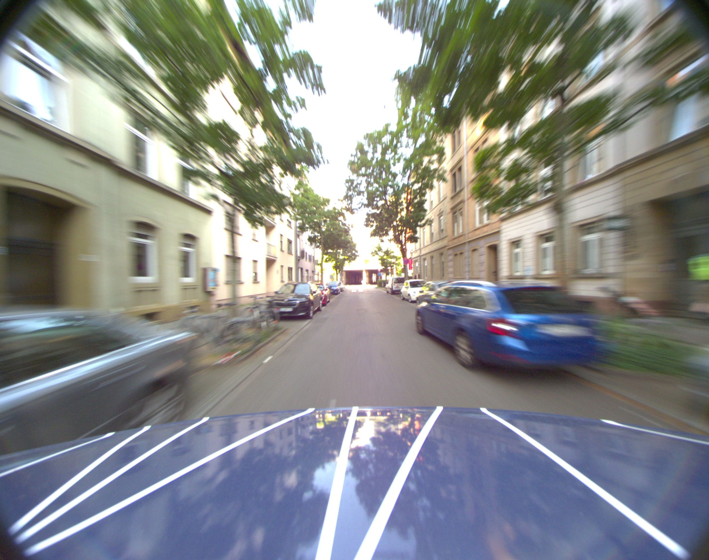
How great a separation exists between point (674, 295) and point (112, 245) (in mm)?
15603

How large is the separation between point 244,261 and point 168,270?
5983 mm

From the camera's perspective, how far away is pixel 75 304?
5910mm

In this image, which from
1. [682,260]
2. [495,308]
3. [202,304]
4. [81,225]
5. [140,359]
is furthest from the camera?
[202,304]

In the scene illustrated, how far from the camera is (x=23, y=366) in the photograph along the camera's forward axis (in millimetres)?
1961

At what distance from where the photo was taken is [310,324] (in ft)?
32.3

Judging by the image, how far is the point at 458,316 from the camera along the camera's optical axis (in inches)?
182

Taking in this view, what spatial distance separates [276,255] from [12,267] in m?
15.6

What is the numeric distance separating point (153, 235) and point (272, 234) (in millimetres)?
12366

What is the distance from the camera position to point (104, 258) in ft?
21.1

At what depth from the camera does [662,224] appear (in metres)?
7.06

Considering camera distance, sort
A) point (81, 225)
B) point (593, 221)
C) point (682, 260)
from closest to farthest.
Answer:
point (81, 225)
point (682, 260)
point (593, 221)

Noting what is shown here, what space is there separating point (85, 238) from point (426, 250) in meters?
27.9

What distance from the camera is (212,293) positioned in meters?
10.9

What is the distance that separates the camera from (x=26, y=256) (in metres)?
5.32

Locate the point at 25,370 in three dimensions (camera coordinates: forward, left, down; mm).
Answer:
(2021, 2683, 710)

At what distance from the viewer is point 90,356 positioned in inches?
79.7

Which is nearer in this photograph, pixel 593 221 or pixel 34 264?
pixel 34 264

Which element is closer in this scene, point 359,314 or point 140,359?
point 140,359

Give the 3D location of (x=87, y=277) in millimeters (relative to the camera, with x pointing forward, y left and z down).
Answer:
(6014, 6481, -125)

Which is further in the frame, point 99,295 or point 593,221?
point 593,221

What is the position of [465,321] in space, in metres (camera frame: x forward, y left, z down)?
(4.16, -1.83, 0.65)

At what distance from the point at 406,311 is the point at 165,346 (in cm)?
1147
